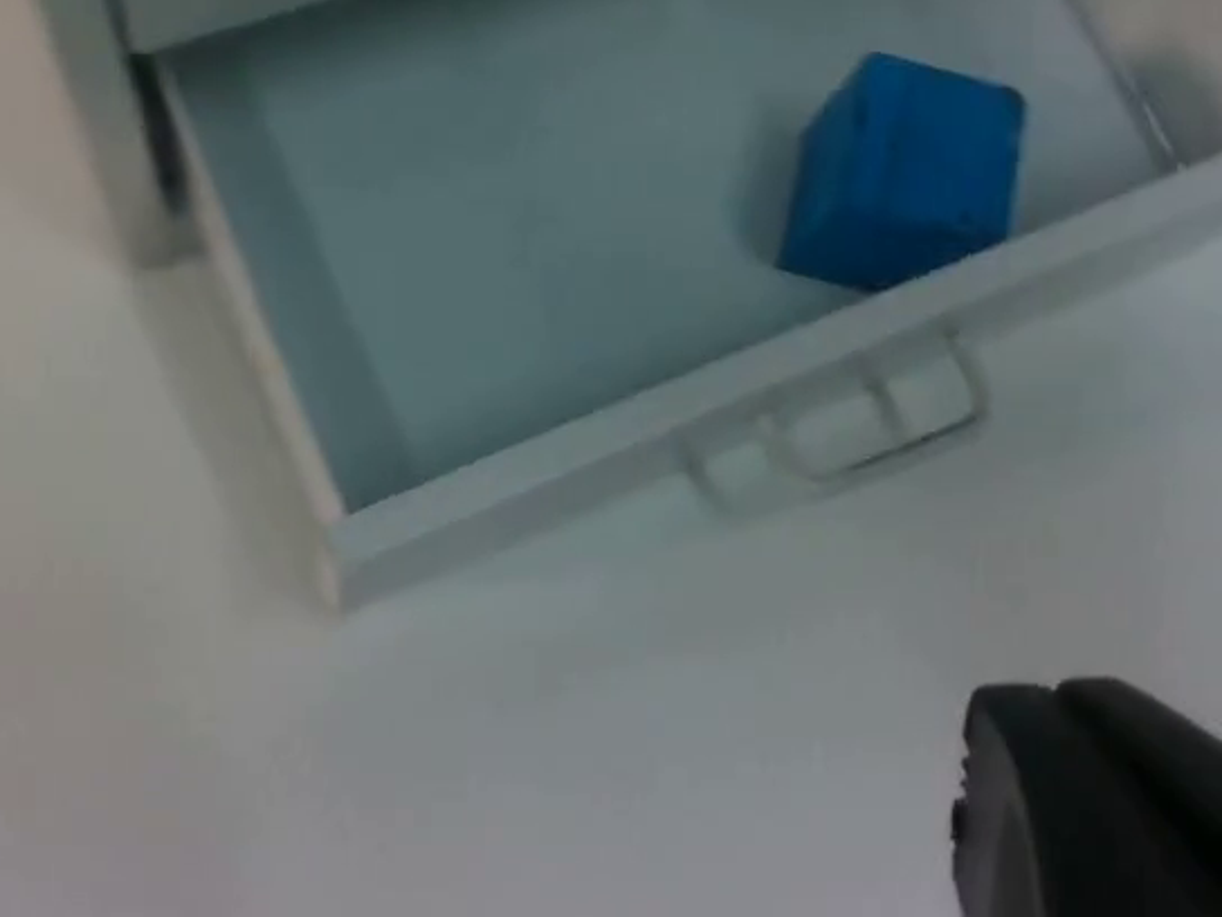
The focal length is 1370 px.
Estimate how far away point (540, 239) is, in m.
0.422
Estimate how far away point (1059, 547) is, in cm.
41.2
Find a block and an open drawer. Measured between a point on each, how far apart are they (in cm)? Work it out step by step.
Block: at (901, 169), depth ~ 38.7 cm
Open drawer: at (526, 491), depth ~ 33.2 cm
Offset in the image plane ~ 13.6 cm
Depth offset = 38.7 - 33.2 = 5.5 cm
Distance = sqrt(offset in the image plane**2 + depth offset**2) = sqrt(13.6**2 + 5.5**2) = 14.7 cm
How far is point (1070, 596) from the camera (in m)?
0.406
